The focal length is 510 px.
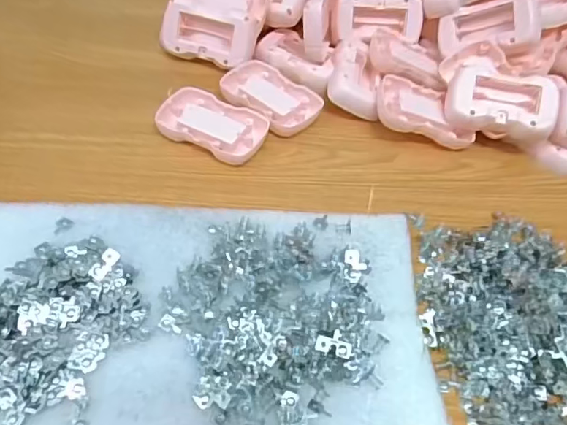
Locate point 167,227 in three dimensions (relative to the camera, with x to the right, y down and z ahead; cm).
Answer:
(-8.2, 1.1, 35.4)

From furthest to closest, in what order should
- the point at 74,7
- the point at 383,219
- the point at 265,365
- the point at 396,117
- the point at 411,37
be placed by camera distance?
the point at 74,7
the point at 411,37
the point at 396,117
the point at 383,219
the point at 265,365

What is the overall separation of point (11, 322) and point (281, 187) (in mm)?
212

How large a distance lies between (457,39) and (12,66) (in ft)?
1.389

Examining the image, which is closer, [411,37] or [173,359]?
[173,359]

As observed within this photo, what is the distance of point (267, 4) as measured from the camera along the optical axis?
0.484 m

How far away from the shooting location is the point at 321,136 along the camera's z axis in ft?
1.452

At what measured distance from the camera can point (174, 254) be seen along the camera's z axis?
13.40 inches

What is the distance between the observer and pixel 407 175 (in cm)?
42.7

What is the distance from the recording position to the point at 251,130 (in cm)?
42.2

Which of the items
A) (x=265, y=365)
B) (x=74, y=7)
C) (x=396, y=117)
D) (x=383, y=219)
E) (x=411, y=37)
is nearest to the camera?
(x=265, y=365)

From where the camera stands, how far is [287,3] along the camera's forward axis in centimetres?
48.8

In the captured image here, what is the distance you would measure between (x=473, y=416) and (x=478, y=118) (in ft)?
0.786

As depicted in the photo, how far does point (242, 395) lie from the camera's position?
28.4 cm

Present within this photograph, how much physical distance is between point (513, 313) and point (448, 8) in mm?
299

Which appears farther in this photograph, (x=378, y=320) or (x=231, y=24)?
(x=231, y=24)

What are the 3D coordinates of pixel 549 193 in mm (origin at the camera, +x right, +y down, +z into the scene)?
(222, -16, 429)

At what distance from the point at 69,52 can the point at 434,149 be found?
0.364 meters

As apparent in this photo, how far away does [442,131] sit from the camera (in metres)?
0.435

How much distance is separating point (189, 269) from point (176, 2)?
0.273m

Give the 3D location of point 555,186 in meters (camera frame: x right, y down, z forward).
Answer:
(0.230, -0.022, 0.435)

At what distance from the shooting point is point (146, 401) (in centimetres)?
28.2

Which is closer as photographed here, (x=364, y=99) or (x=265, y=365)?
(x=265, y=365)
